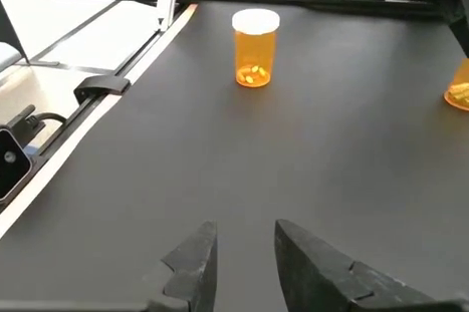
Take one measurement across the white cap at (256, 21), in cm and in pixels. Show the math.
Real size ≈ 4.6 cm
Edges: (232, 21), (279, 21)
Size in pixels = 279 − 232 = 47 px
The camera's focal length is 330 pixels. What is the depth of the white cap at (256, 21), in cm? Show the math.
Distance = focal length × real size ÷ size in pixels = 330 × 4.6 ÷ 47 = 32.3 cm
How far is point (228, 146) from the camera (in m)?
0.288
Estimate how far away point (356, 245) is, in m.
0.217
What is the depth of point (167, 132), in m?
0.305
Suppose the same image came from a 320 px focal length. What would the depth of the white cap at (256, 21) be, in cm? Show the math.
Distance = focal length × real size ÷ size in pixels = 320 × 4.6 ÷ 47 = 31.3 cm
